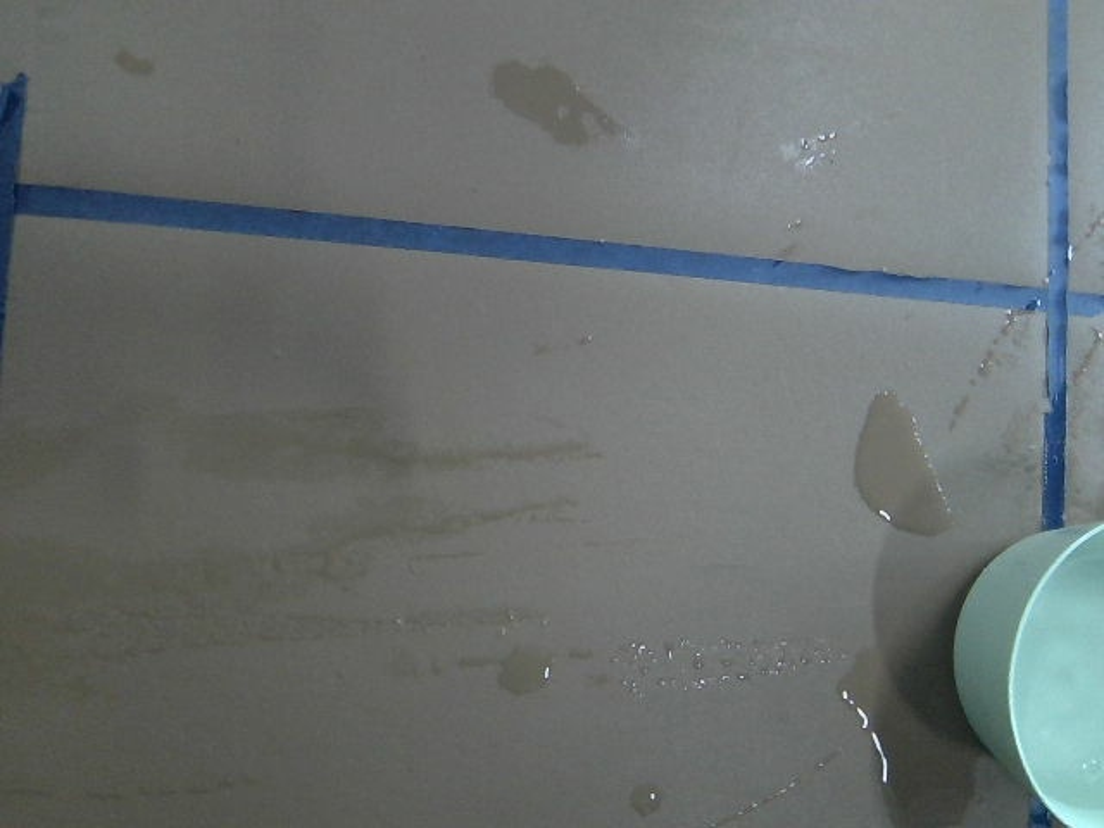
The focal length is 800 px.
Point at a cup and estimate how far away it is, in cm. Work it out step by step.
Pixel: (1018, 595)
Edges: (1028, 537), (1028, 785)
Size in the image = 785 - 537 = 248 px
Real size: about 8.8 cm
Depth = focal length * real size / size in the image = 800 * 8.8 / 248 = 28.4 cm
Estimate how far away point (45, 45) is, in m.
0.26
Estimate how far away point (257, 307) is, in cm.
27.1
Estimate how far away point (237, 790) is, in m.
0.26
